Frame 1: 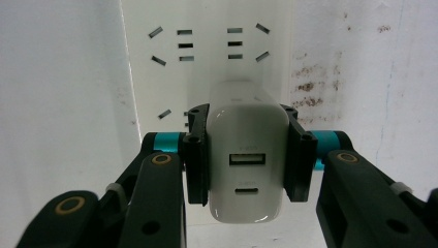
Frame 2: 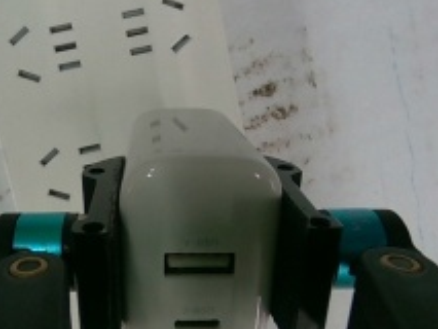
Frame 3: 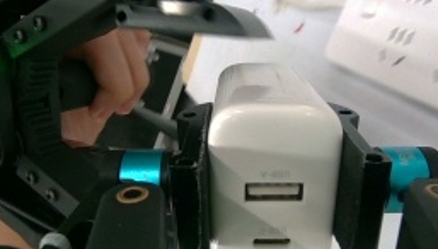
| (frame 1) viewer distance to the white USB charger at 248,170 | 90 mm |
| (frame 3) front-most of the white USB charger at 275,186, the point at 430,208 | the point at 430,208 |
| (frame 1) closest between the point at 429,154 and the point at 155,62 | the point at 155,62 |
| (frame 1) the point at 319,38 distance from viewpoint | 142 mm |
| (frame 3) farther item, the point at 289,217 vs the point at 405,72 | the point at 405,72 |
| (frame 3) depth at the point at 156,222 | 65 mm |
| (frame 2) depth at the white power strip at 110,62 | 152 mm |
